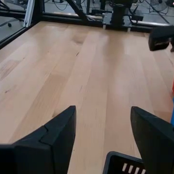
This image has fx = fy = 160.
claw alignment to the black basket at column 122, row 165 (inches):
right: 1.0, down: 3.4
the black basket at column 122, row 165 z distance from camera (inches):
6.7
